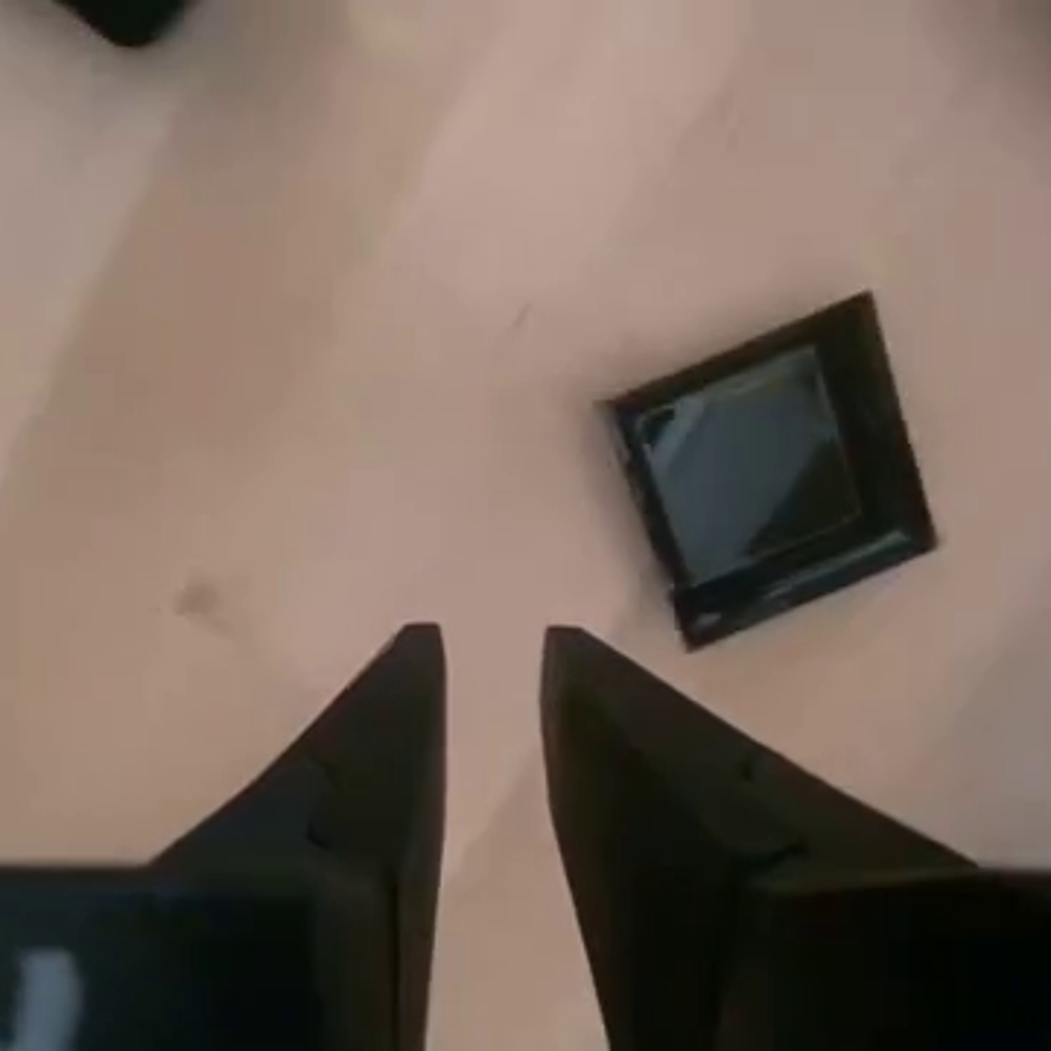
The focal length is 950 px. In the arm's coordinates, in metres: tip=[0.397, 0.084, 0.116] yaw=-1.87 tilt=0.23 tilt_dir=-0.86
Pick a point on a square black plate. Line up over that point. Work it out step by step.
Square black plate: at (760, 439)
Where the gripper would land: (379, 527)
Gap right in the picture: about 0.086 m
Gap up in the picture: about 0.020 m
Picture right, in the arm's axes = (cos(yaw), sin(yaw)) = (cos(-1.87), sin(-1.87)) = (-0.295, -0.956)
Picture up, in the arm's axes = (-sin(yaw), cos(yaw)) = (0.956, -0.295)
Move = gap right * picture right + gap up * picture up = 0.086 * (-0.295, -0.956) + 0.020 * (0.956, -0.295) = (-0.006, -0.088) m
New position = tip + move = (0.397, 0.084) + (-0.006, -0.088) = (0.391, -0.004) m
Distance to move = sqrt((-0.006)^2 + (-0.088)^2) = 0.088 m
Lined up already (within 0.02 m)? 0.088 >= 0.02, so no
